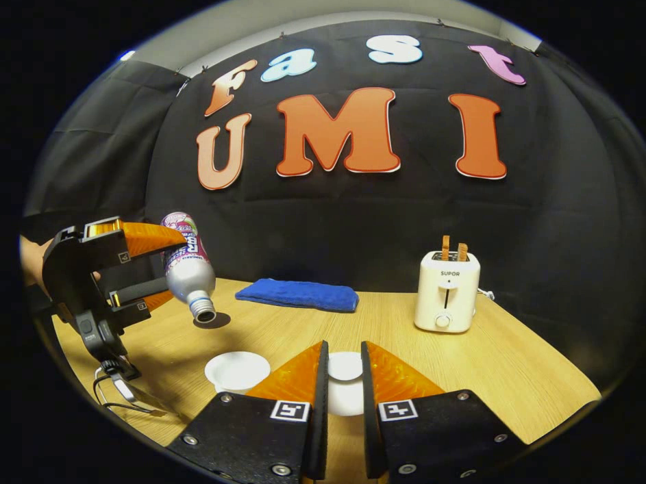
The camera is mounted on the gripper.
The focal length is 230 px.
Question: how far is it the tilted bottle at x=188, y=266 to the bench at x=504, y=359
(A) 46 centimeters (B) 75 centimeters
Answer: (A) 46 centimeters

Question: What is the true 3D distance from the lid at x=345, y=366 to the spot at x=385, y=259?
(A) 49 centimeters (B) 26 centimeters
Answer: (A) 49 centimeters

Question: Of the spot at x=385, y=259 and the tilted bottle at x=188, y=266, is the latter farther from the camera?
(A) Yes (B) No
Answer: (B) No

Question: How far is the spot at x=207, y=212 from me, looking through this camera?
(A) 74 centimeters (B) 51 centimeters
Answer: (A) 74 centimeters

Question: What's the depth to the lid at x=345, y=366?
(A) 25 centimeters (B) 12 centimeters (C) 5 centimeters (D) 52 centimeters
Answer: (B) 12 centimeters

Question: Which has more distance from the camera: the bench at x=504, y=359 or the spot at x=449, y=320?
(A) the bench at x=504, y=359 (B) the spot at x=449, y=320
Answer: (B) the spot at x=449, y=320

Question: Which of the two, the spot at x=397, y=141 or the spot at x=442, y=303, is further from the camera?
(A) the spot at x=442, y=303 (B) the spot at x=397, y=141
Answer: (B) the spot at x=397, y=141

